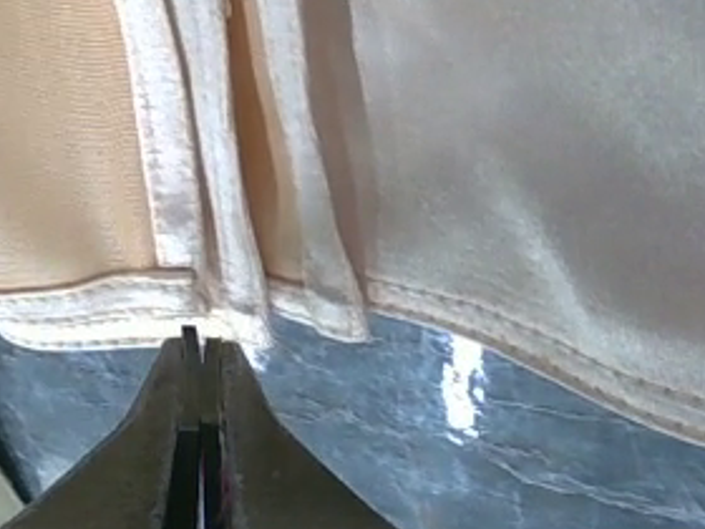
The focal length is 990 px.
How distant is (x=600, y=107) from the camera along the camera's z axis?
0.355 ft

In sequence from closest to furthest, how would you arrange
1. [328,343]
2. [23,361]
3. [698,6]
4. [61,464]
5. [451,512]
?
[698,6]
[328,343]
[451,512]
[23,361]
[61,464]

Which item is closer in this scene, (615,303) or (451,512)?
(615,303)

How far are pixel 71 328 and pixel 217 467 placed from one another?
0.226 ft

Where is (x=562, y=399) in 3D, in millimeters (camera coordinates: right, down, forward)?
(32, 20, 157)

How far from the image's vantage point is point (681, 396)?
0.400ft

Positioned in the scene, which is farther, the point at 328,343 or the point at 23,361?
the point at 23,361

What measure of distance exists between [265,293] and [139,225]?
21 millimetres

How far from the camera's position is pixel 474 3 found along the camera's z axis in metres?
0.107

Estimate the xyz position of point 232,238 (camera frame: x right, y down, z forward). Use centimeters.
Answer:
(-1.7, -0.4, 13.7)

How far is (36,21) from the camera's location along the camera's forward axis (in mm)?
129

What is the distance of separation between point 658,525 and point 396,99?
9.0 cm

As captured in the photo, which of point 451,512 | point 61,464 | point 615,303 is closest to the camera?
point 615,303

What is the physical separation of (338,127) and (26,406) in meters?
0.158

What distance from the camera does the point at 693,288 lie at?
115mm

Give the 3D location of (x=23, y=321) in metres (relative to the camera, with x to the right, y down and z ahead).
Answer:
(-0.054, 0.009, 0.157)

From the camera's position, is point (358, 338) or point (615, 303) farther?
point (358, 338)

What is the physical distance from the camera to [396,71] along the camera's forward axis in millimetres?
117

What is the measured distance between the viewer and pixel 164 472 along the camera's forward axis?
9.3 centimetres

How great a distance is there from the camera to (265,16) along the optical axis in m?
0.114

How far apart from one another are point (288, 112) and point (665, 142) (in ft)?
0.143

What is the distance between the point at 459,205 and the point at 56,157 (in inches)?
2.34

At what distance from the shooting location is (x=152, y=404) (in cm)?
11.3
